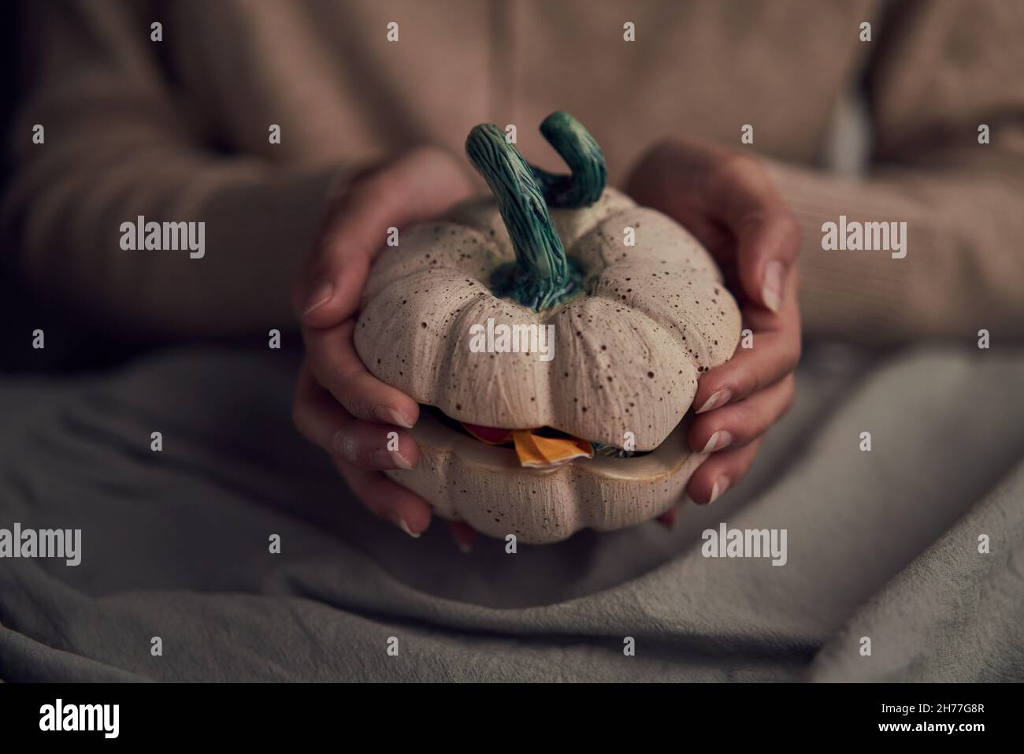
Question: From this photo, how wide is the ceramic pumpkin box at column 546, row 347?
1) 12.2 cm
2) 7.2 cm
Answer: 1)

